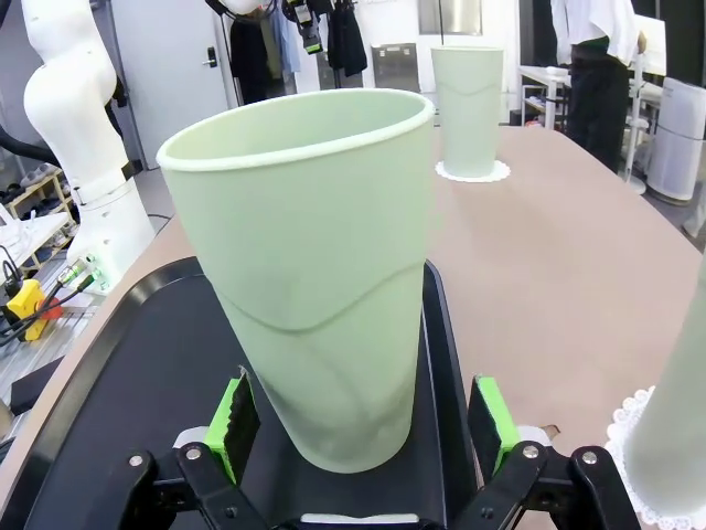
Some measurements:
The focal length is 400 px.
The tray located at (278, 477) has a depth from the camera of 18 cm.
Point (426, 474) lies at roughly 17 cm from the camera.
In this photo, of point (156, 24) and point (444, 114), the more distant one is point (156, 24).
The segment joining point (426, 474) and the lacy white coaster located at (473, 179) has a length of 38 cm.
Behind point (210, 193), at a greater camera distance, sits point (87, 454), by 10 cm.
